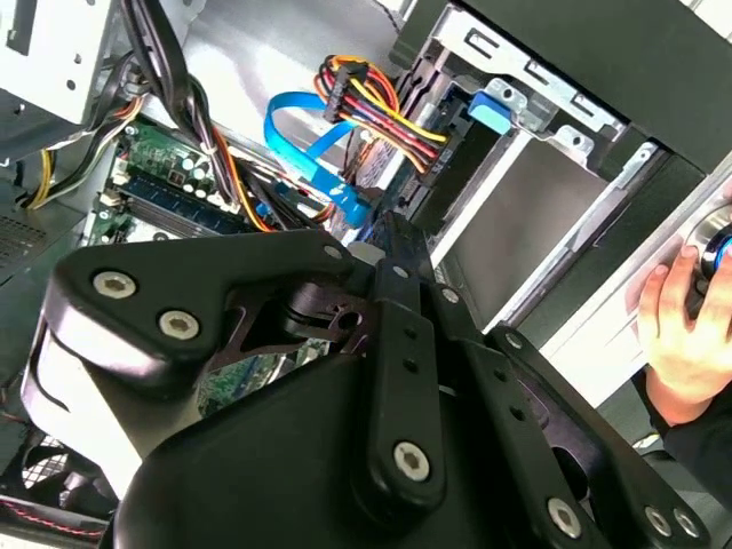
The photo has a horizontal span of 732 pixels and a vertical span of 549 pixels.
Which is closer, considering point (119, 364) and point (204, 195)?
point (119, 364)

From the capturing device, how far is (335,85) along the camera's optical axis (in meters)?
0.177

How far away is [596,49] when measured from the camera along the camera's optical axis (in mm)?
151

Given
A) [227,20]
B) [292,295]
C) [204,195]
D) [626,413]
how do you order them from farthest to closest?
[626,413]
[204,195]
[227,20]
[292,295]

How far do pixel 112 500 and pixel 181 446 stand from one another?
0.335 m

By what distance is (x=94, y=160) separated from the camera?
12.64 inches

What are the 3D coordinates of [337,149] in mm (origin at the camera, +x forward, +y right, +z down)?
(320, -19, -86)

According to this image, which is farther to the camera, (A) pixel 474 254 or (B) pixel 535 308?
(A) pixel 474 254

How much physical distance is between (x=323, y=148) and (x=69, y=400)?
22.4cm

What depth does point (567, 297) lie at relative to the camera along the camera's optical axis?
0.659 ft

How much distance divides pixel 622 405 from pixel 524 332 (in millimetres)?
1845

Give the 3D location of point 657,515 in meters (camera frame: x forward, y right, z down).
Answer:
(0.083, 0.054, 0.045)

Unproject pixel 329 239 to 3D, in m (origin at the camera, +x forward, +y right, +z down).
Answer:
(0.122, -0.009, -0.008)

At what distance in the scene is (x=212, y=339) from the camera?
0.074m

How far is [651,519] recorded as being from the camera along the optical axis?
0.081 meters

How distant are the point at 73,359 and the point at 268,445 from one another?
3.4 centimetres

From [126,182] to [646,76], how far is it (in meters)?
0.305

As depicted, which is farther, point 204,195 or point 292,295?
point 204,195

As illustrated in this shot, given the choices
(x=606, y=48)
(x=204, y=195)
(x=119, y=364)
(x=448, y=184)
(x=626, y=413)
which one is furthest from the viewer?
(x=626, y=413)

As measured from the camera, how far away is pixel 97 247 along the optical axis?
0.079m

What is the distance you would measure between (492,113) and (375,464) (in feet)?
0.477

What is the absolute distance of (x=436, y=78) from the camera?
0.675 ft

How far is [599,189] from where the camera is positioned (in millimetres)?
188
